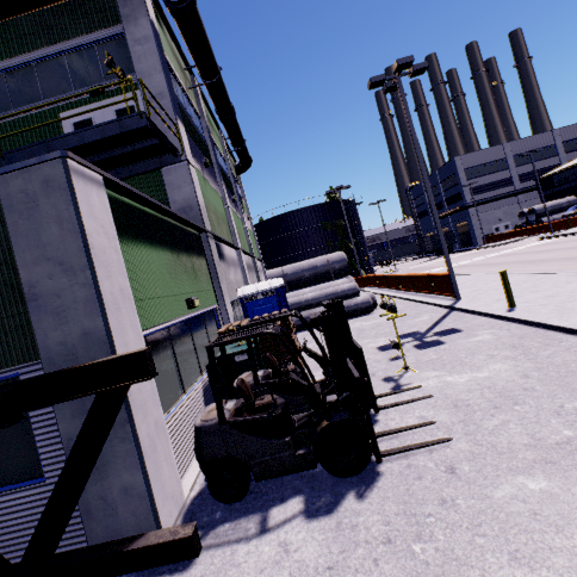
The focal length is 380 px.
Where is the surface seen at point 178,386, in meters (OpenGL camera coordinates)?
(-2.20, -1.94, -7.54)

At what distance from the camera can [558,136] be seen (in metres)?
63.2

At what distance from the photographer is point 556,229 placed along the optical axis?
46670 mm

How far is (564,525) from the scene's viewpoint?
3.71m

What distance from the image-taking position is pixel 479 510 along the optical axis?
163 inches

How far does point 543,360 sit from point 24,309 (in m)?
9.04

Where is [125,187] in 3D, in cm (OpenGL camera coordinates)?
(-280, 173, -637)

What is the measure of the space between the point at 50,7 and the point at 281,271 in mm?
17806

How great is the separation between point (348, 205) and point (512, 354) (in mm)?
50405

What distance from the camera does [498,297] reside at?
14.6 m

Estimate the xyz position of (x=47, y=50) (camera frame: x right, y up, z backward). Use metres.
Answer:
(-8.47, 8.35, -12.71)

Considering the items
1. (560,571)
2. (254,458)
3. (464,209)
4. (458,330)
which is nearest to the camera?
(560,571)

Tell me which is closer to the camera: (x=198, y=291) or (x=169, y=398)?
(x=169, y=398)

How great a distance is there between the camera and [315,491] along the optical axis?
205 inches

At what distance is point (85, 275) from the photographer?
469 cm

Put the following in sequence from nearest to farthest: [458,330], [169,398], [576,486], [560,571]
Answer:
[560,571] → [576,486] → [169,398] → [458,330]

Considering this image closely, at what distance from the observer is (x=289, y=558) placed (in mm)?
4103

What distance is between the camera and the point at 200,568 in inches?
168

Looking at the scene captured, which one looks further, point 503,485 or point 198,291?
point 198,291

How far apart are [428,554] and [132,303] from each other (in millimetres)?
4670

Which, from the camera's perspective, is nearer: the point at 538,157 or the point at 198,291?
the point at 198,291

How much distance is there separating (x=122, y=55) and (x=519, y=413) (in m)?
15.3

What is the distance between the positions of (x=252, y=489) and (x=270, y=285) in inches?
340
